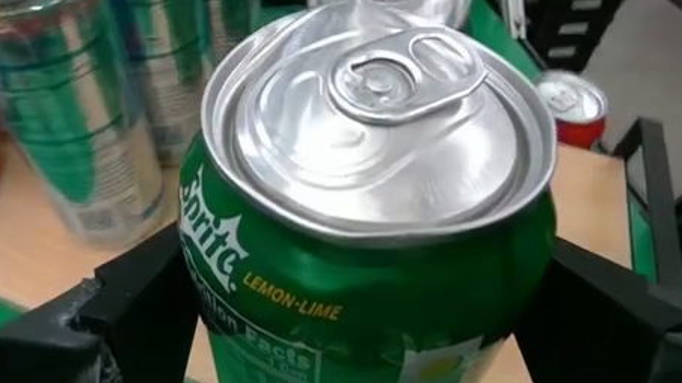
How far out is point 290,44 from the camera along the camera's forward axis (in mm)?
79

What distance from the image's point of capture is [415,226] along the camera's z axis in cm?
6.5

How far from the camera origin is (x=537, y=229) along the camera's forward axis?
0.076 m

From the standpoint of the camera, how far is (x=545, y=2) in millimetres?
712

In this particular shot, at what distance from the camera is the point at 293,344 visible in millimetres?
71

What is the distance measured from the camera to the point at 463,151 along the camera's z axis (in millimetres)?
71

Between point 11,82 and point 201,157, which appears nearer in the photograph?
point 201,157

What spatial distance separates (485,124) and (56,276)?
0.217 m

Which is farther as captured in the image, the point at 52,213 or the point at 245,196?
the point at 52,213

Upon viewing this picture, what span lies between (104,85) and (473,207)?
15.1 cm

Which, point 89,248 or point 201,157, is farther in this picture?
point 89,248

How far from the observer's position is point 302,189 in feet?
0.214

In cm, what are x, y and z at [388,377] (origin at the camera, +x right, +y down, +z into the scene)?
(0.7, 2.8, 7.5)

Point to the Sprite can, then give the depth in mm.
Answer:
(368, 216), 65 mm

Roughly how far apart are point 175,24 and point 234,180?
166 mm

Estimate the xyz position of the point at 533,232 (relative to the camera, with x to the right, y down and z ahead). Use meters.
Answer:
(0.028, 0.006, 0.075)

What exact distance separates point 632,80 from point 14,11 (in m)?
2.223

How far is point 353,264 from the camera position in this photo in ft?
0.215
